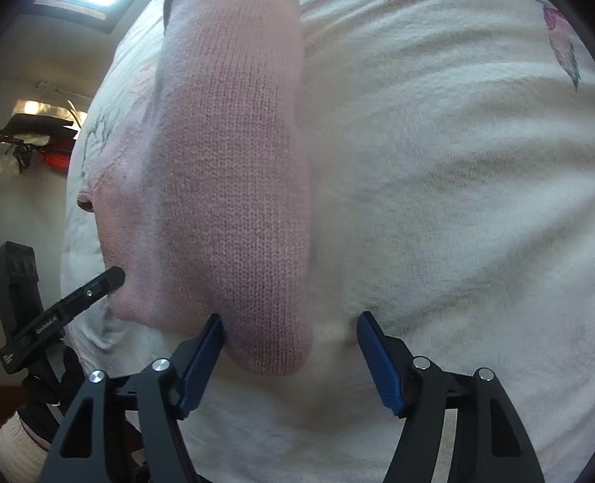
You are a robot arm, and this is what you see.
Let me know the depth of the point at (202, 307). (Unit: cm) Depth: 10.9 cm.
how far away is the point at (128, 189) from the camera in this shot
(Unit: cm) About 14.7 cm from the camera.
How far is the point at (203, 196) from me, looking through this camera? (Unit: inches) The camera is 3.6 in from the point at (203, 196).
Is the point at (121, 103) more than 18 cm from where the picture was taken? Yes.
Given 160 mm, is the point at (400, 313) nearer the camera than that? Yes.
